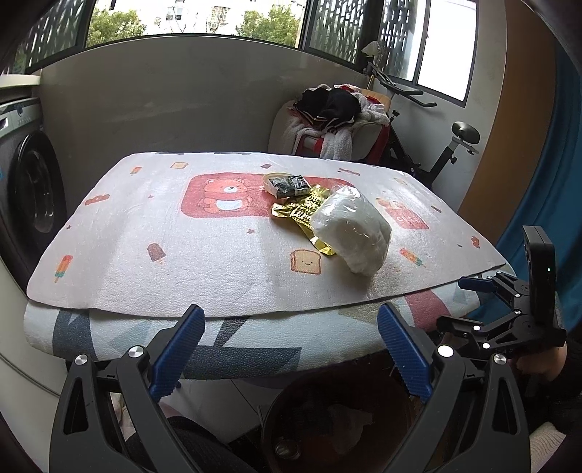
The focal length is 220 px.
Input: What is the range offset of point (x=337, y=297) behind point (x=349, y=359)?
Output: Roughly 44 mm
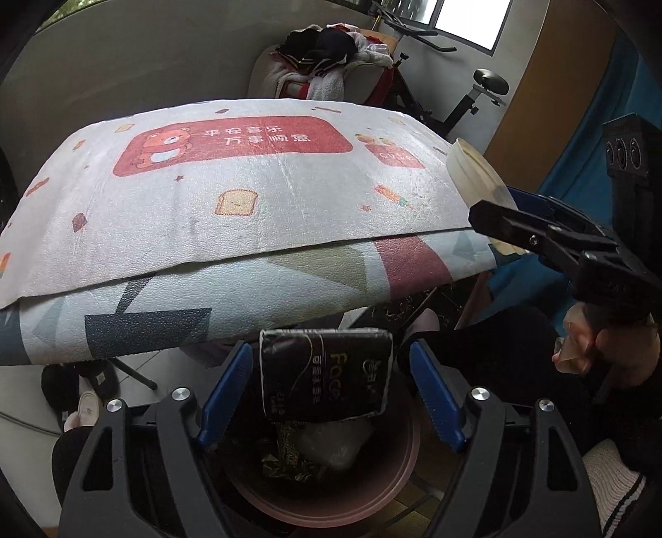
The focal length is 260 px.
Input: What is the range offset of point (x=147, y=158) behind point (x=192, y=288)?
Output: Roughly 91 mm
